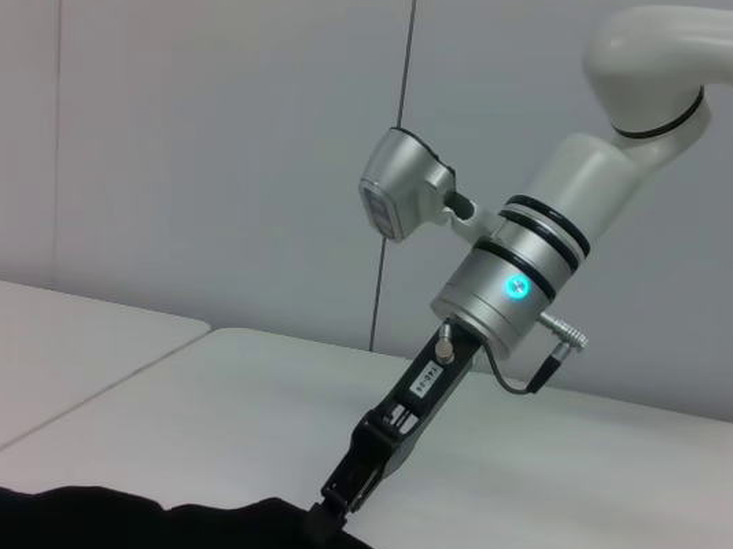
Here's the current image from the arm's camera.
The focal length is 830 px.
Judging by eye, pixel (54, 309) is 86 cm from the camera.
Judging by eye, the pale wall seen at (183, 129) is 87 cm from the camera.
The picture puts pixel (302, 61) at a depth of 82 cm.
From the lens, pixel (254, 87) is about 84 cm away.
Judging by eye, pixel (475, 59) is 78 cm from the camera.
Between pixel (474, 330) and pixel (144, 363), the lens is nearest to pixel (474, 330).
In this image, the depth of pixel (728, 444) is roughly 73 cm.
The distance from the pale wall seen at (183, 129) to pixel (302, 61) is 15 cm.
